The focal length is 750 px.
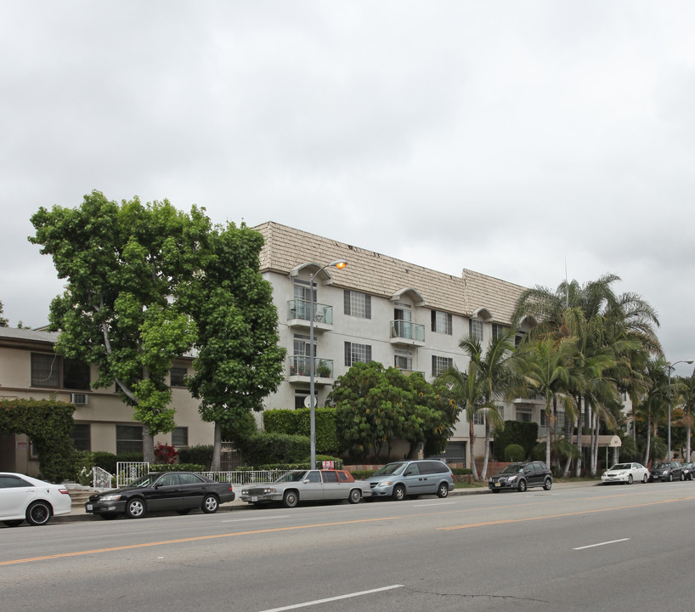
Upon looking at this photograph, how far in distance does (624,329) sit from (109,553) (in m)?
44.1

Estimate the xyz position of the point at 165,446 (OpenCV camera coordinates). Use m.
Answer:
(-7.83, 6.04, 32.00)

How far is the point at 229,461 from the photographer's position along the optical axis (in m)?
33.6

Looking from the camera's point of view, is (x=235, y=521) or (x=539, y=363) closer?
(x=235, y=521)

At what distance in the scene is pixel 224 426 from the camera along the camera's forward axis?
98.6 feet

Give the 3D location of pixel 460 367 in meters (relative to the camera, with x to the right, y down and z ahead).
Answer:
(7.30, 3.96, 47.94)

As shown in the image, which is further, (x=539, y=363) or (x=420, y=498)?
(x=539, y=363)

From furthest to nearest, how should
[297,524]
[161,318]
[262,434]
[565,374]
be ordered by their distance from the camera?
[565,374], [262,434], [161,318], [297,524]

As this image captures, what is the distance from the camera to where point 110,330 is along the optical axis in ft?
95.7

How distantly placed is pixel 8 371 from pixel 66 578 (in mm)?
21358

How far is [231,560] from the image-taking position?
10875mm

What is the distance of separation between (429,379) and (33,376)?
2349cm

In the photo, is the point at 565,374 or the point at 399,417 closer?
the point at 399,417

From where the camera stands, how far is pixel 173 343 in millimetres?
27078

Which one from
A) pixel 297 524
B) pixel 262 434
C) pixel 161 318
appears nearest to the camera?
pixel 297 524

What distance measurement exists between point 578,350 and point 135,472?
28198mm

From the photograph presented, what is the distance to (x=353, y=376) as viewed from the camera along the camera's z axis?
1443 inches

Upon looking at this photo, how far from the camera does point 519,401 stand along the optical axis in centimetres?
5112

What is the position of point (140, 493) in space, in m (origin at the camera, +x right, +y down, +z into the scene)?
(-5.76, 5.21, 20.73)

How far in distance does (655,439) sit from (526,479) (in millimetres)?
31458

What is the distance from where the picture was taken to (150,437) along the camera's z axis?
95.2 ft

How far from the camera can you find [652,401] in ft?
190

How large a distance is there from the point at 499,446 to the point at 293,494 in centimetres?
2685
